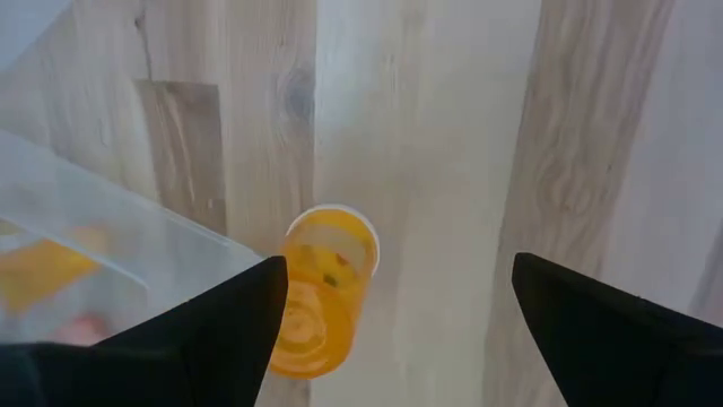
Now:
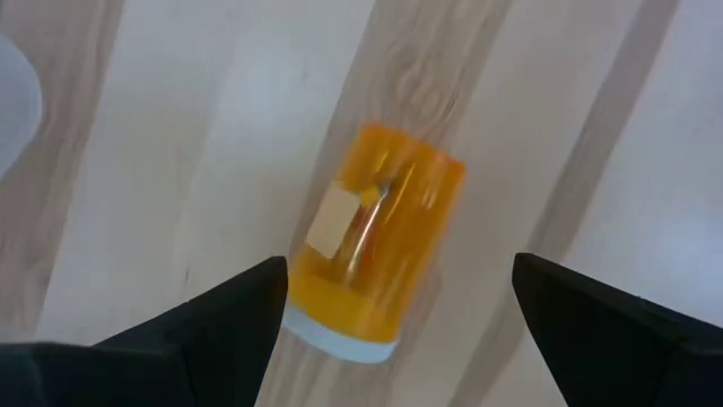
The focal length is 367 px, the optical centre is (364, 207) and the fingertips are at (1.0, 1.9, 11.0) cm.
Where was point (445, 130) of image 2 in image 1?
[602, 217]
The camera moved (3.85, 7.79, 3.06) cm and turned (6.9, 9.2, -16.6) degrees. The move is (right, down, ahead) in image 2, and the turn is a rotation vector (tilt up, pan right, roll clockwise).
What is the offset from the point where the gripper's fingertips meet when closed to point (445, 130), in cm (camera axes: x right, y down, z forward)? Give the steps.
In image 1: (602, 217)
Lens distortion: small
With the camera's turn undone = (602, 217) rotated by (-6.9, -9.2, 16.6) degrees = (512, 314)
Parallax in y = 314 - 130 = 184 px
Pixels from centre = 314 - 207 = 107 px
Depth = (focal length * move down - pixels from centre * move ahead) / parallax = (367 * 7.79 - 107 * 3.06) / 184 = (2858.93 - 327.42) / 184 = 2531.51 / 184 = 13.8 cm
Right of the camera = (x - centre x) * depth / focal length = (445 - 364) * 13.8 / 367 = 3.0 cm
Down from the camera = (y - centre y) * depth / focal length = (130 - 207) * 13.8 / 367 = -2.9 cm
From the fingertips = (right, down, depth) - fingertips = (3.0, -2.9, 13.8) - (1.0, 1.9, 11.0) = (2.0, -4.8, 2.8) cm
Between the fingers? no
